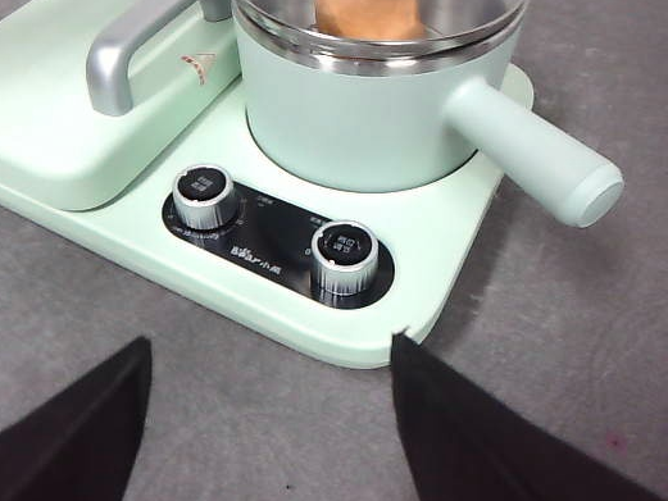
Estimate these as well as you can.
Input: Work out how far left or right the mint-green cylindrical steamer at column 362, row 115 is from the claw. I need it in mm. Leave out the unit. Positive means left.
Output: -46
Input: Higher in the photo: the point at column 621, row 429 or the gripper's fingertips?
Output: the gripper's fingertips
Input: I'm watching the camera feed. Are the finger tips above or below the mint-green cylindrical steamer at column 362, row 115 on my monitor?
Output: below
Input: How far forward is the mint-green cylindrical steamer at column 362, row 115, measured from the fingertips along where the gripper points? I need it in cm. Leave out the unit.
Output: 18.1
